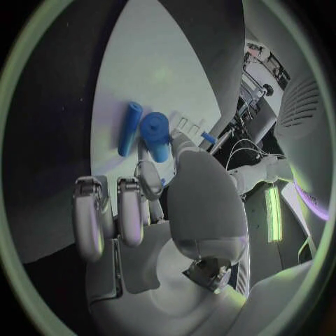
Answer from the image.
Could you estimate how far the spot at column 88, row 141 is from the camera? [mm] Roughly 76 mm.
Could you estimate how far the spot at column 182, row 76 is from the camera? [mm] Roughly 95 mm.
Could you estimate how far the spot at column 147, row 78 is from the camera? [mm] Roughly 73 mm.
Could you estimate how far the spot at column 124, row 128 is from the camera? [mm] Roughly 83 mm.
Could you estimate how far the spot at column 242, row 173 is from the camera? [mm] Roughly 367 mm.
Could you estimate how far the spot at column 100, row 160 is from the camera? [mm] Roughly 99 mm.
